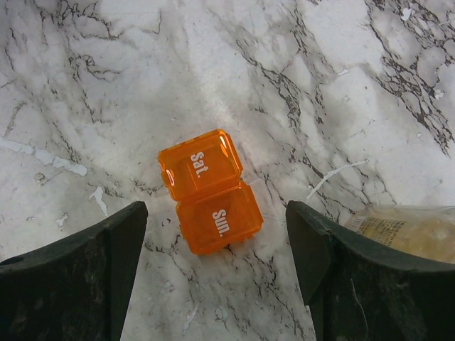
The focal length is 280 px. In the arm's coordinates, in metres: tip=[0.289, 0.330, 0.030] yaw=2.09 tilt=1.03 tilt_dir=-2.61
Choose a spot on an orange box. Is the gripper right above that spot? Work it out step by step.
Orange box: at (210, 192)
Going straight down, the gripper lands at: (216, 206)
Offset right in the image ~ -0.003 m
Offset up in the image ~ 0.006 m
Image right, in the arm's axes = (cos(yaw), sin(yaw)) = (cos(2.09), sin(2.09)) = (-0.496, 0.868)
Image up, in the arm's axes = (-sin(yaw), cos(yaw)) = (-0.868, -0.496)
Move = offset right * image right + offset up * image up = -0.003 * (-0.496, 0.868) + 0.006 * (-0.868, -0.496) = (-0.004, -0.006) m
New position = tip + move = (0.289, 0.330) + (-0.004, -0.006) = (0.285, 0.324) m
Distance to move = sqrt((-0.004)**2 + (-0.006)**2) = 0.007 m
Lined up (within 0.02 m)? 0.007 < 0.02, so yes
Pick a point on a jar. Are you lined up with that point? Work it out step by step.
Jar: at (406, 229)
Going straight down, the gripper lands at: (216, 206)
Offset right in the image ~ 0.075 m
Offset up in the image ~ -0.010 m
Image right, in the arm's axes = (cos(yaw), sin(yaw)) = (cos(2.09), sin(2.09)) = (-0.496, 0.868)
Image up, in the arm's axes = (-sin(yaw), cos(yaw)) = (-0.868, -0.496)
Move = offset right * image right + offset up * image up = 0.075 * (-0.496, 0.868) + (-0.010) * (-0.868, -0.496) = (-0.029, 0.070) m
New position = tip + move = (0.289, 0.330) + (-0.029, 0.070) = (0.260, 0.400) m
Distance to move = sqrt((-0.029)**2 + 0.070**2) = 0.076 m
Lined up (within 0.02 m)? 0.076 >= 0.02, so no
